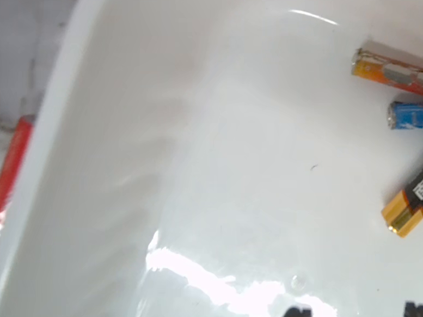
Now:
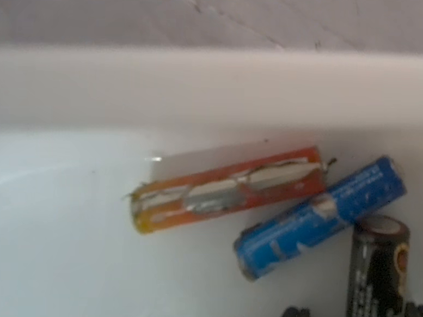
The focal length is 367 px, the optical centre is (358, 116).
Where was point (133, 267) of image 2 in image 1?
[328, 92]
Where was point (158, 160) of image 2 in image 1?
[366, 42]
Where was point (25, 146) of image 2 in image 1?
[306, 2]
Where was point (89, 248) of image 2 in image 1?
[312, 71]
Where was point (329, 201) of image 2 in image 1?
out of view
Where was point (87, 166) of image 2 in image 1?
[331, 27]
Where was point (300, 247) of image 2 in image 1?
out of view
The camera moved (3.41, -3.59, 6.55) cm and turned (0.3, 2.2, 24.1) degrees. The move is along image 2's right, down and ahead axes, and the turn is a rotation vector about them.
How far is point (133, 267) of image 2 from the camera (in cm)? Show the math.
Match in image 1: (328, 92)
Lens distortion: small, but non-square pixels can throw off triangulation
Estimated depth ≈ 8.9 cm
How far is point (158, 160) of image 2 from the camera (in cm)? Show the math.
Match in image 1: (366, 42)
Lens distortion: small, but non-square pixels can throw off triangulation
Estimated depth ≈ 8.9 cm
